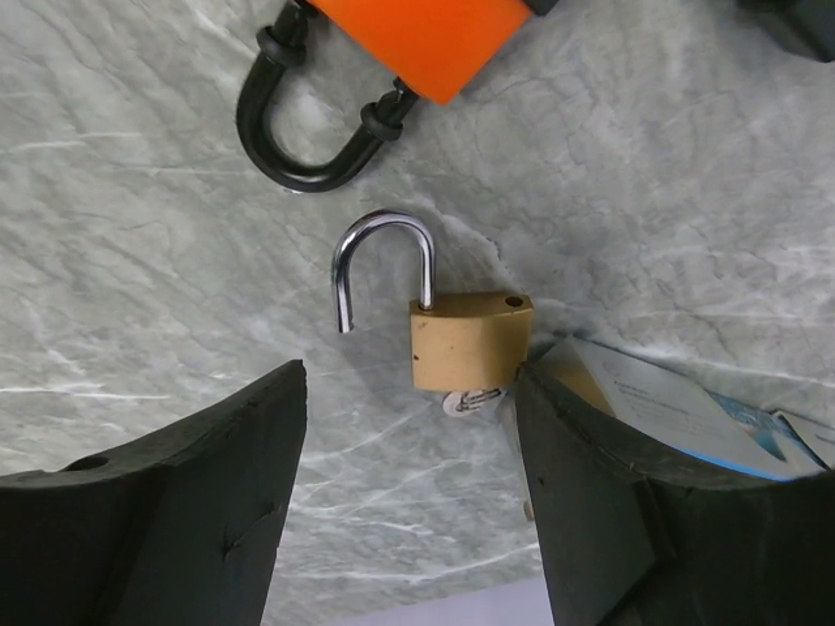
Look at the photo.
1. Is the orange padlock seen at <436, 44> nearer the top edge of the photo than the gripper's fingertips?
yes
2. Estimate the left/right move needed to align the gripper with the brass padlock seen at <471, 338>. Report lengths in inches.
0.7 in to the right
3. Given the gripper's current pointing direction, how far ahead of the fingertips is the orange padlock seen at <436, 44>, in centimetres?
1.9 cm
